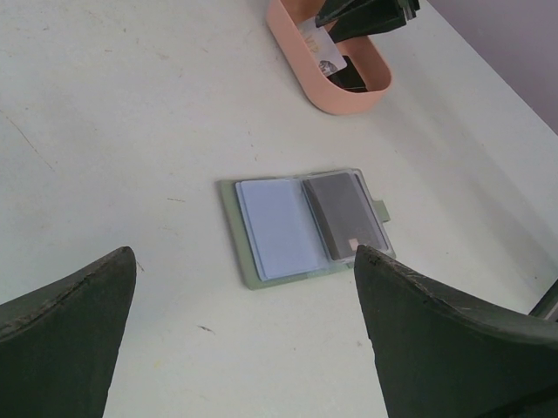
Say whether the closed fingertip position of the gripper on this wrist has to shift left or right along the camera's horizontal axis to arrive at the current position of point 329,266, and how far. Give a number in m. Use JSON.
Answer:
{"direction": "right", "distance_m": 0.059}

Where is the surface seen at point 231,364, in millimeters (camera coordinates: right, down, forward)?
(-37, 119, 282)

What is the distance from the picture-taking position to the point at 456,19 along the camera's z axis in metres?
0.686

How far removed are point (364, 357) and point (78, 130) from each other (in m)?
0.320

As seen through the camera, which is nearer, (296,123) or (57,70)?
(57,70)

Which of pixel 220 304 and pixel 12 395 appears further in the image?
pixel 220 304

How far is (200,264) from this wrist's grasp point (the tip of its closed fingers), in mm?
170

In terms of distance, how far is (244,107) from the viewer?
0.404 metres

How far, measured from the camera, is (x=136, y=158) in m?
0.331

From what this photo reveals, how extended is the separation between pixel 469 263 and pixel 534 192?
0.180 meters

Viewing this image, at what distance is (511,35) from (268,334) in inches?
25.38

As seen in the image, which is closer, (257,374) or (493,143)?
(257,374)

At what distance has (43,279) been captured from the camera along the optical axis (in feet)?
0.852

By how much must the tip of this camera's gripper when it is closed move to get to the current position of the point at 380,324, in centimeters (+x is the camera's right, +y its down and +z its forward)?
(4.6, 1.9, -2.5)

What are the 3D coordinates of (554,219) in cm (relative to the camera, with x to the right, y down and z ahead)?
(35.0, 1.3, 50.3)

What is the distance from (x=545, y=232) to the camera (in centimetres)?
48.3

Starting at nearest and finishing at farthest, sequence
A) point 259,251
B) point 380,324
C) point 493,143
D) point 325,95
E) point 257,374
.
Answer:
point 380,324 → point 257,374 → point 259,251 → point 325,95 → point 493,143

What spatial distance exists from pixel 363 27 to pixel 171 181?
0.933 feet

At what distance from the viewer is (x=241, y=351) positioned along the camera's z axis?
289 millimetres

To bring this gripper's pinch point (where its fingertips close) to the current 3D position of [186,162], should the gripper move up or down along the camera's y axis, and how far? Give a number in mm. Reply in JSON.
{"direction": "up", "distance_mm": 62}

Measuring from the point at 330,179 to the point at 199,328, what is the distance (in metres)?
0.194

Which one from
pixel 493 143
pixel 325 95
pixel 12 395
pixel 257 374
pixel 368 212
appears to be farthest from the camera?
pixel 493 143

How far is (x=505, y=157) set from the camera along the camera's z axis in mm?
528

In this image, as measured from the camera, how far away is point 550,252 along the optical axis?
469 mm

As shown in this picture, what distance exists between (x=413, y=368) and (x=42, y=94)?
368 millimetres

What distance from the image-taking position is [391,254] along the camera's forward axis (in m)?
0.376

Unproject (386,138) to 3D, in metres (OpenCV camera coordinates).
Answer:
(0.128, -0.084, 0.460)
